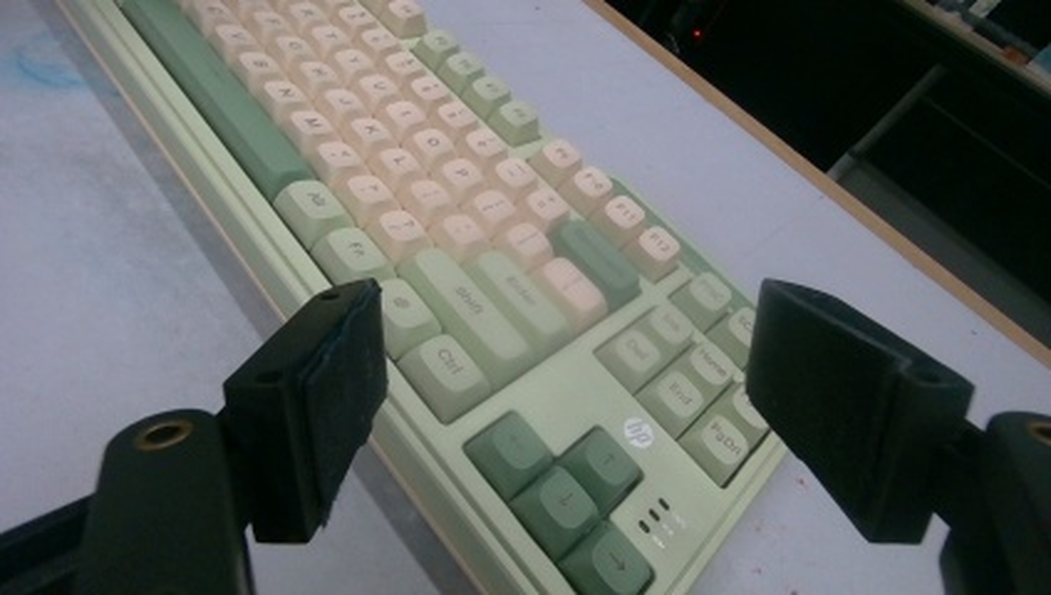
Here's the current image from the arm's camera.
> Suppose the darker green space bar gets nudged to the right in the picture; would it end up more centred?
(1) yes
(2) no
(1)
> Sweeping a sheet leftward across the whole view, which ends up covered last: the darker green space bar or the Ctrl key at (439, 368)?
(1) the Ctrl key
(2) the darker green space bar
(2)
> After turning the picture upside down, would the Ctrl key at (439, 368) end up nearer the top edge than the darker green space bar?
(1) yes
(2) no
(1)
